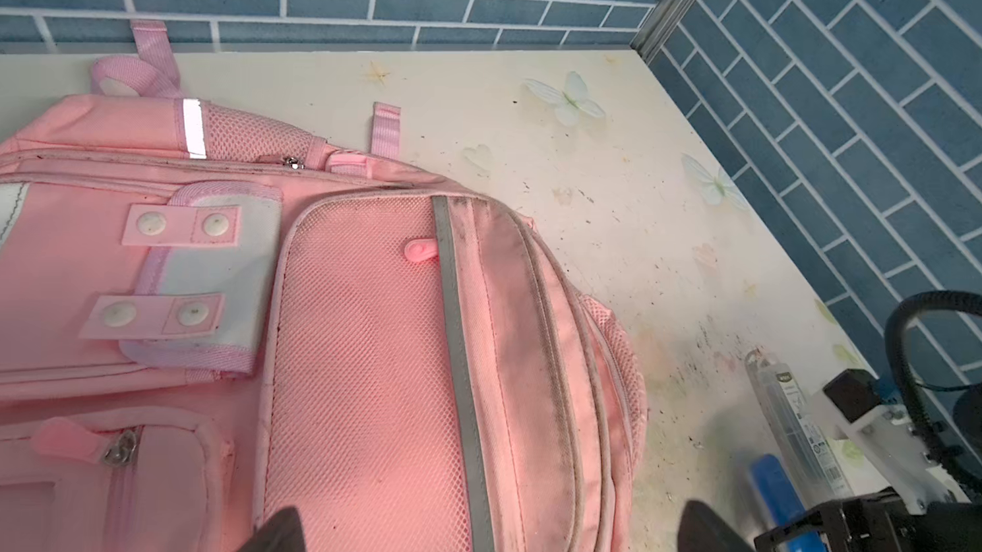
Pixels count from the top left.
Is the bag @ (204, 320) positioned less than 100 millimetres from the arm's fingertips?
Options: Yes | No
No
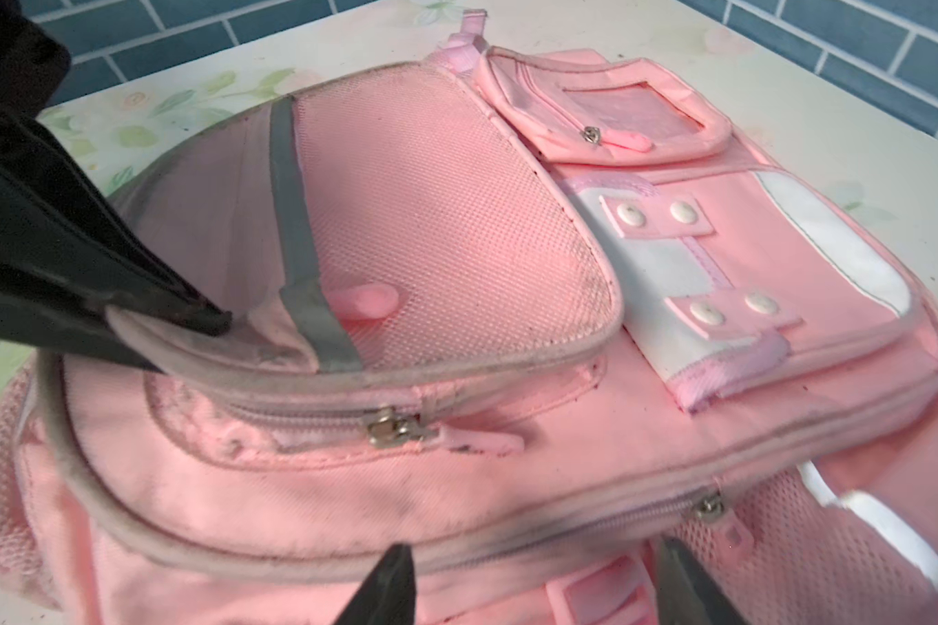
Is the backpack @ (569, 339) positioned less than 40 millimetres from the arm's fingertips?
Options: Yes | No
No
